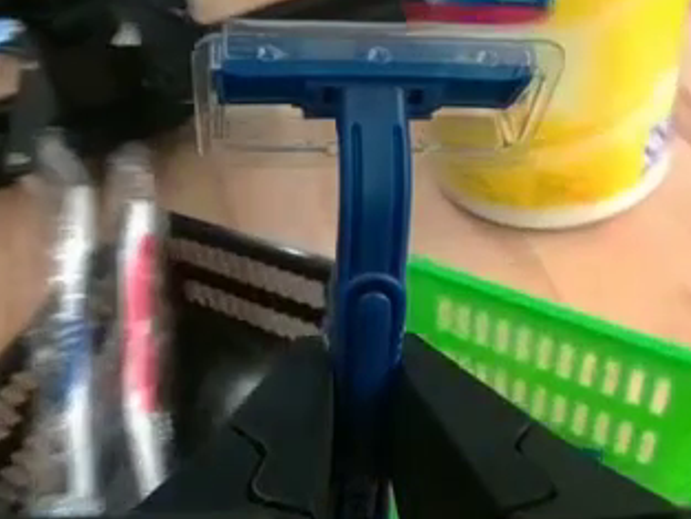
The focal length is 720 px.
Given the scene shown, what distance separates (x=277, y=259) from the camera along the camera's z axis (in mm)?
275

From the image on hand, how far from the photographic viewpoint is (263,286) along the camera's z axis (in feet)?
0.94

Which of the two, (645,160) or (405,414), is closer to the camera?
(405,414)

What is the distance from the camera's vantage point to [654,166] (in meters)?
0.31

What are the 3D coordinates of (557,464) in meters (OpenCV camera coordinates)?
(0.019, 0.019, 0.067)

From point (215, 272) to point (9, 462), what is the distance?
4.18 inches

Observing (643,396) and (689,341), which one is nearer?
(643,396)

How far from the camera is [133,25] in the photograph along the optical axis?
14.72 inches

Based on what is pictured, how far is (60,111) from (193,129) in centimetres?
7.6

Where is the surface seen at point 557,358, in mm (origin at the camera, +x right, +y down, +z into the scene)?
(68, 32, 236)

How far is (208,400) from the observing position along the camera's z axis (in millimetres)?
287

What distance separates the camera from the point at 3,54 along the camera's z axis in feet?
1.74

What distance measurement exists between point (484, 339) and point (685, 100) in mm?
194

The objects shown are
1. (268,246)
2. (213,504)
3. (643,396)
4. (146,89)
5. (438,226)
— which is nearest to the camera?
(213,504)

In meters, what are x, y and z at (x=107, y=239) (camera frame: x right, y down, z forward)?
(-0.094, -0.008, 0.277)

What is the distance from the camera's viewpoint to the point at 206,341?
306 millimetres

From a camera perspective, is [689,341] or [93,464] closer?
[93,464]

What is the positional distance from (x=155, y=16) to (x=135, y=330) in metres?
0.20

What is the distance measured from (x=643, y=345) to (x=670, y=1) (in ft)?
0.41

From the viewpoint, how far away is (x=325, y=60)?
9.6 cm

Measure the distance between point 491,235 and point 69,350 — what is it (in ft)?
0.61

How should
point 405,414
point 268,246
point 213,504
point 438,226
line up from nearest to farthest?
point 213,504 → point 405,414 → point 268,246 → point 438,226

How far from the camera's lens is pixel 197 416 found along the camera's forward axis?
284 millimetres
